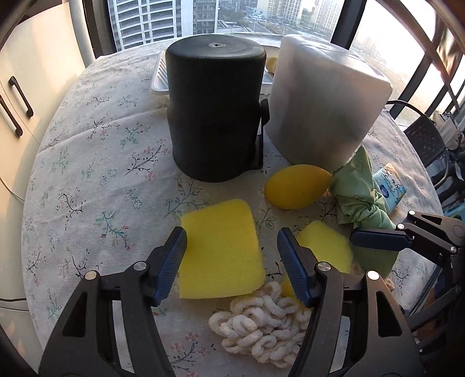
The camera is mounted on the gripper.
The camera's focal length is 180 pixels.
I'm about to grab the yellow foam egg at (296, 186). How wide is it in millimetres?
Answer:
Close to 37 millimetres.
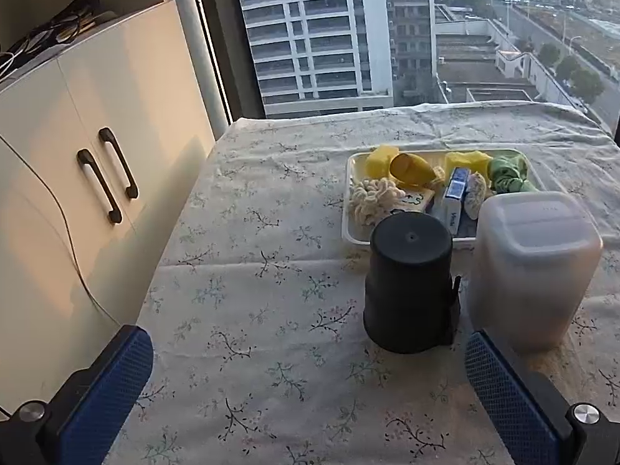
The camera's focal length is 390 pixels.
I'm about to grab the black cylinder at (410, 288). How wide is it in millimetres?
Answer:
Close to 77 millimetres.
